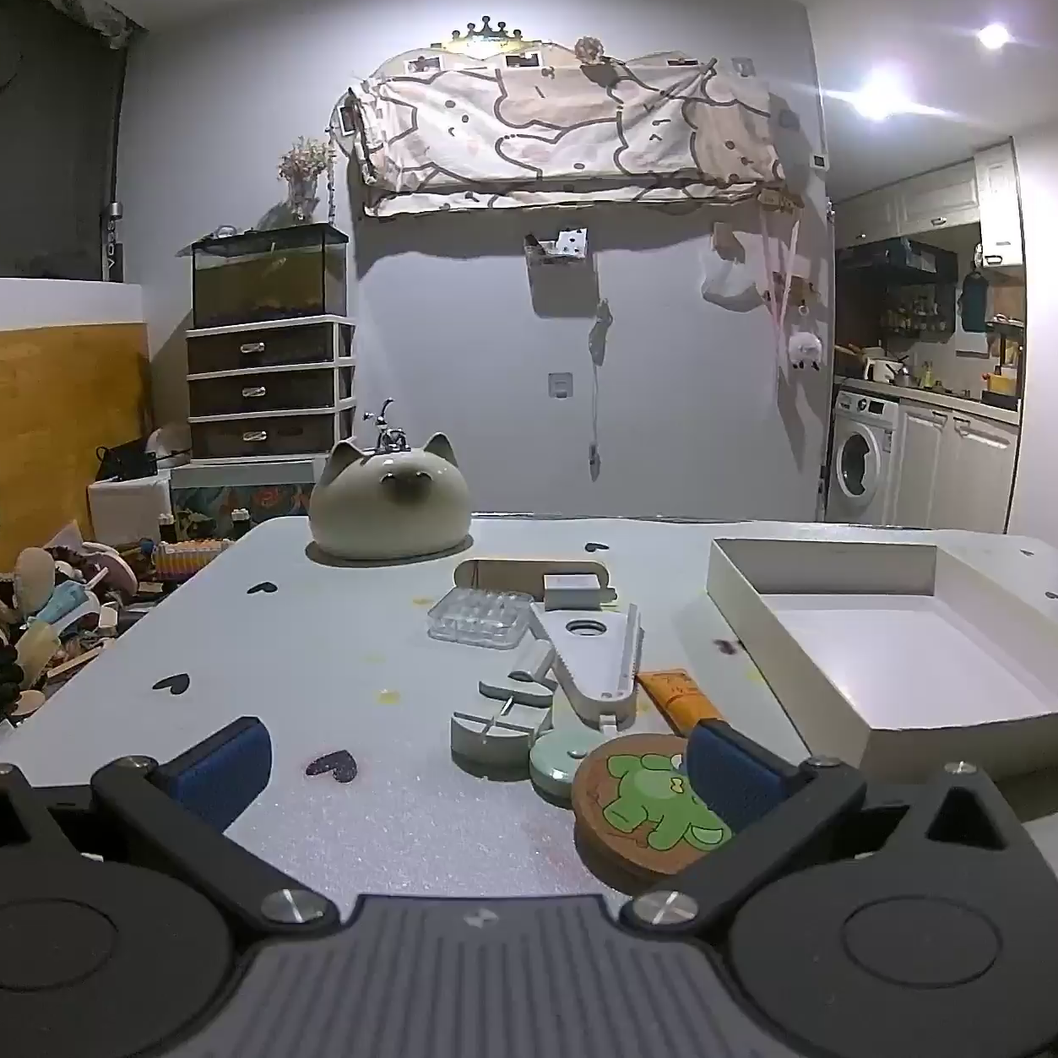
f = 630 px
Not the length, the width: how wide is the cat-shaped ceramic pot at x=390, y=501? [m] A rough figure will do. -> The cat-shaped ceramic pot at x=390, y=501 is roughly 0.11 metres across.
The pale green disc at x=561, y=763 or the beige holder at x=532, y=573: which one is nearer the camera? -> Between the beige holder at x=532, y=573 and the pale green disc at x=561, y=763, the nearer to the camera turns out to be the pale green disc.
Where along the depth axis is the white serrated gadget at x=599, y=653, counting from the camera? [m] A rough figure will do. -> The z-distance from the camera to the white serrated gadget at x=599, y=653 is 0.45 metres.
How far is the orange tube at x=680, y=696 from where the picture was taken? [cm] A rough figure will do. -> In camera coordinates, the orange tube at x=680, y=696 has a depth of 38 centimetres.
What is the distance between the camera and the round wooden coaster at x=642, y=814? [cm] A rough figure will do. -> Relative to the camera, the round wooden coaster at x=642, y=814 sits at a depth of 27 centimetres.
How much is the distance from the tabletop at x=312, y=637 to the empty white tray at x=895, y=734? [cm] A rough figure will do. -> The direct distance between the tabletop at x=312, y=637 and the empty white tray at x=895, y=734 works out to 41 centimetres.
